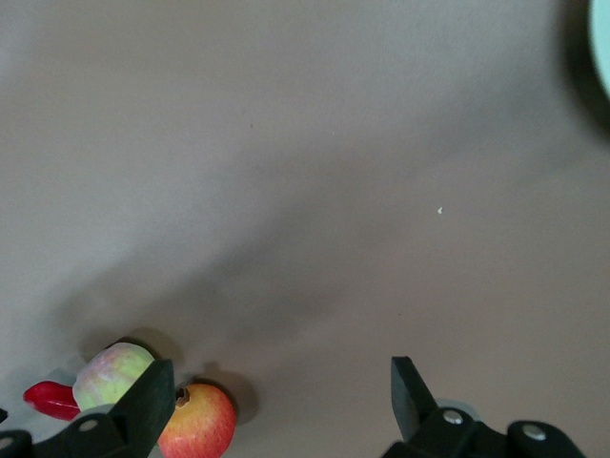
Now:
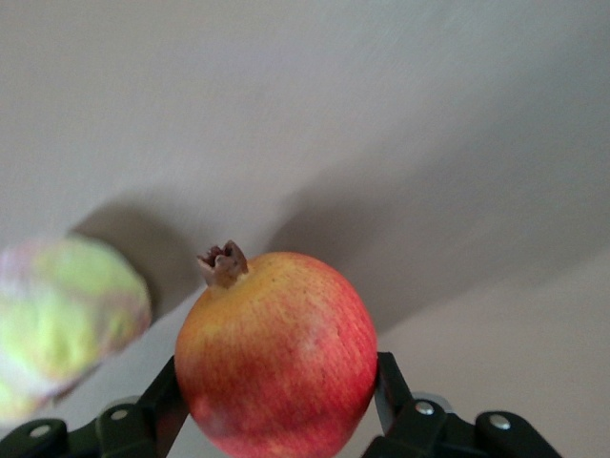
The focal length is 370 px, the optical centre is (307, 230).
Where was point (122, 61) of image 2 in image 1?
[150, 275]
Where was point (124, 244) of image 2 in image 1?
[148, 345]
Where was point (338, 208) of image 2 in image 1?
[246, 344]
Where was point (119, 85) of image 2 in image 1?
[149, 284]
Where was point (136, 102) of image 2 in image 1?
[156, 291]
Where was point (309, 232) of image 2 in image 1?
[232, 352]
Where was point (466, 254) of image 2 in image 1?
[305, 370]
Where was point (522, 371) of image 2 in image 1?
[336, 425]
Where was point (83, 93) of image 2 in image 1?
[133, 285]
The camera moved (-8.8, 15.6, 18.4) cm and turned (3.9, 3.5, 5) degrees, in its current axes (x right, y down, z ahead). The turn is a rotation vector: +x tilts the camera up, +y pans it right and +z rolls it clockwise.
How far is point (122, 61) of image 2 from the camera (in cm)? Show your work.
In image 1: (150, 275)
Lens distortion: small
With the camera's turn undone = (150, 275) rotated by (-3.9, -3.5, -5) degrees = (126, 318)
Parallax in y = 318 - 61 = 257 px
Pixels from centre = 318 - 230 = 88 px
Depth = (focal length * move down - pixels from centre * move ahead) / parallax = (370 * 15.6 - 88 * 18.4) / 257 = (5772 - 1619.2) / 257 = 4152.8 / 257 = 16.2 cm
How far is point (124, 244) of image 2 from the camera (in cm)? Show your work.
In image 1: (148, 345)
Lens distortion: small
With the camera's turn undone = (148, 345) rotated by (-3.9, -3.5, -5) degrees = (128, 392)
Parallax in y = 392 - 244 = 148 px
Pixels from centre = 392 - 230 = 162 px
Depth = (focal length * move down - pixels from centre * move ahead) / parallax = (370 * 15.6 - 162 * 18.4) / 148 = (5772 - 2980.8) / 148 = 2791.2 / 148 = 18.9 cm
